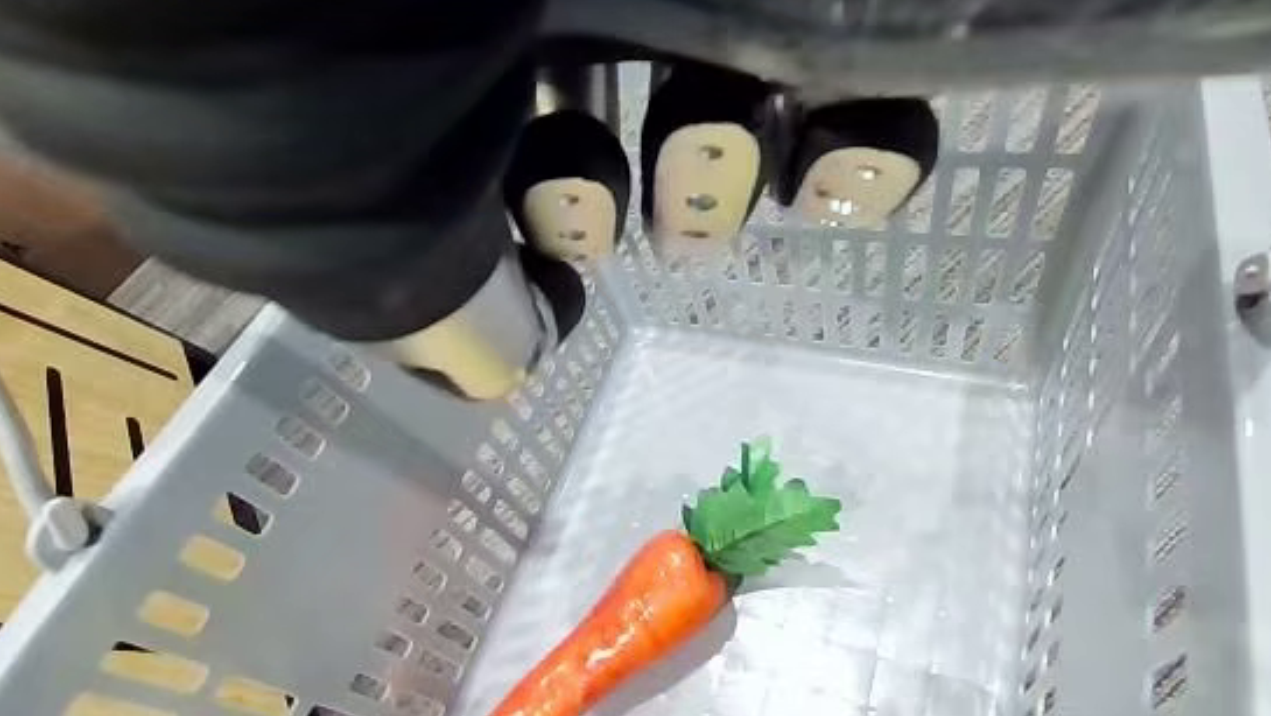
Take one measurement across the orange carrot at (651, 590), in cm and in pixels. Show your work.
Physical size ≈ 15.9 cm
Opposite edges: (490, 713), (799, 480)
Size in the image = √((799 − 490)² + (713 − 480)²) = 387 px
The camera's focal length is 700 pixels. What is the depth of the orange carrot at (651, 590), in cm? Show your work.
Distance = focal length × physical size ÷ size in the image = 700 × 15.9 ÷ 387 = 28.8 cm
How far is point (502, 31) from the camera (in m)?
0.060
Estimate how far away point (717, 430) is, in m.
0.345
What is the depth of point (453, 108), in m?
0.062
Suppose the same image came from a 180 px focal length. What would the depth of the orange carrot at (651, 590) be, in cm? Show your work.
Distance = focal length × physical size ÷ size in the image = 180 × 15.9 ÷ 387 = 7.4 cm
